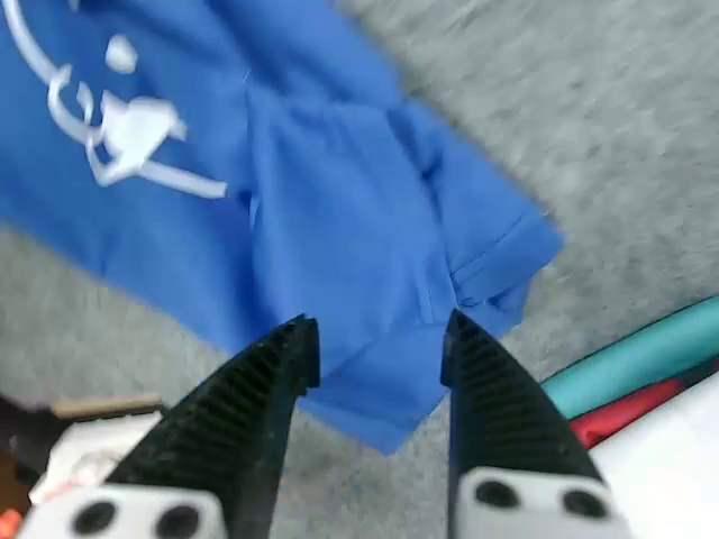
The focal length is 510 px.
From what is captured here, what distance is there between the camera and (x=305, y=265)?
236 millimetres

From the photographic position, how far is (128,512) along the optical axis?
0.071 m

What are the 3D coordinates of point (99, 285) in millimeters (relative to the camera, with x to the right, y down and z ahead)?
(-119, 11, 240)

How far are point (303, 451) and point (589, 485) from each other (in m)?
0.226

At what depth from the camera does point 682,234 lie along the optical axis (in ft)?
0.761

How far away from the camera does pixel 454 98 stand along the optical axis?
0.208 metres

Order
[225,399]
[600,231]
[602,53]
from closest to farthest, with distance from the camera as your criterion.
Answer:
[225,399] < [602,53] < [600,231]

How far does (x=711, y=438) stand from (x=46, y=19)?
1.040 feet

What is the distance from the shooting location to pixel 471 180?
221mm

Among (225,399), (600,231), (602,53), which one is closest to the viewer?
(225,399)

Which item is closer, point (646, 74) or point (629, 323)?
point (646, 74)

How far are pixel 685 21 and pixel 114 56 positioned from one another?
8.80 inches

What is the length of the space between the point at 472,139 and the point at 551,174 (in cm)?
3.8

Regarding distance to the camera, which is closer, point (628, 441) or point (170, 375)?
point (628, 441)

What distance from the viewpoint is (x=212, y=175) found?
0.719 ft

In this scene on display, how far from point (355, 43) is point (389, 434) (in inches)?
7.56

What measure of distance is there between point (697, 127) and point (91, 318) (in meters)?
0.284

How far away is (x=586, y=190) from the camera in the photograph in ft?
0.734

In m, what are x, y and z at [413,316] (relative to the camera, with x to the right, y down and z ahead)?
(0.029, 0.026, 0.246)

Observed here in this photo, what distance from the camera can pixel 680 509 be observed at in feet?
0.709

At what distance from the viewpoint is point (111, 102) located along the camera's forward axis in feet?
0.680

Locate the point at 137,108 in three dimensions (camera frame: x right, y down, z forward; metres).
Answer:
(-0.088, -0.063, 0.208)

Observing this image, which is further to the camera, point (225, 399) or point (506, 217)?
point (506, 217)
